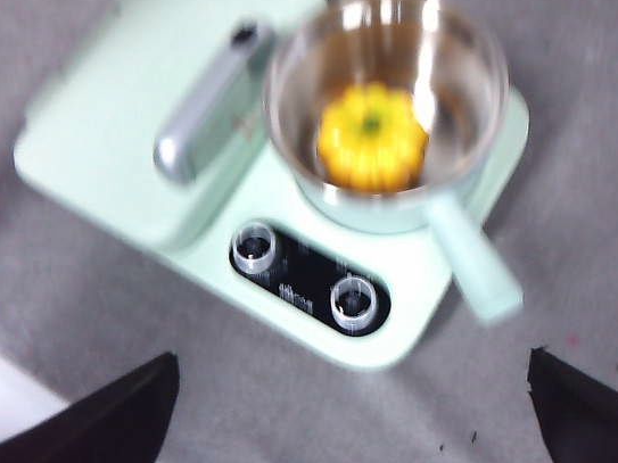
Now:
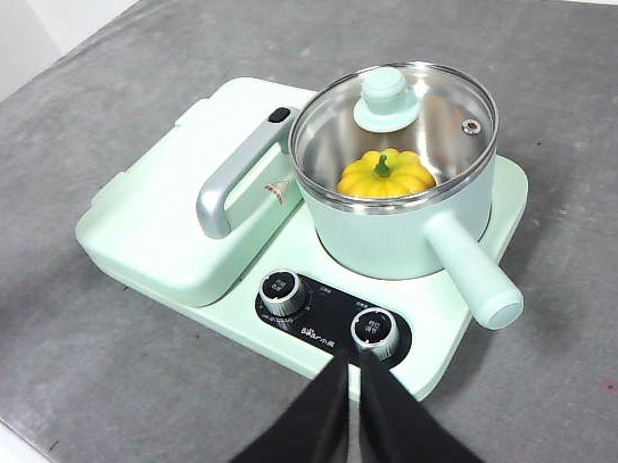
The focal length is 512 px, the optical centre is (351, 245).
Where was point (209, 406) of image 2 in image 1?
[189, 338]
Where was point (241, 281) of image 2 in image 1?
[211, 226]
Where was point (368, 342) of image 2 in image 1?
[346, 315]
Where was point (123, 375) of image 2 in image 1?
[96, 300]
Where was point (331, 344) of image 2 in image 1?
[310, 304]
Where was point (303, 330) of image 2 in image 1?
[280, 286]
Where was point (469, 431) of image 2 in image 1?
[437, 376]
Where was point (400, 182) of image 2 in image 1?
[389, 139]
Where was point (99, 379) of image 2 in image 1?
[72, 302]
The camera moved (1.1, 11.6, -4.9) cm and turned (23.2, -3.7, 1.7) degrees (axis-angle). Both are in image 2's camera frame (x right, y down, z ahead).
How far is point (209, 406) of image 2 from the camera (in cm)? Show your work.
Same point in image 1: (189, 338)
Lens distortion: small
Without the rotation = (189, 338) rotated by (-23.2, 3.7, -1.7) degrees = (206, 585)
Shift in y = 585 - 406 = 179 px
Pixels from centre = 585 - 245 = 340 px
Depth = (focal length · move down - pixels from centre · move ahead) / shift = (512 · 11.6 - 340 · (-4.9)) / 179 = (5939.2 - (-1666)) / 179 = 7605.2 / 179 = 42.5 cm
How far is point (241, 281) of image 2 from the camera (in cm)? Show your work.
Same point in image 1: (211, 226)
Lens distortion: small
Without the rotation = (211, 226) rotated by (-23.2, 3.7, -1.7) degrees = (240, 445)
Shift in y = 445 - 281 = 164 px
Pixels from centre = 445 - 245 = 200 px
Depth = (focal length · move down - pixels from centre · move ahead) / shift = (512 · 11.6 - 200 · (-4.9)) / 164 = (5939.2 - (-980)) / 164 = 6919.2 / 164 = 42.2 cm
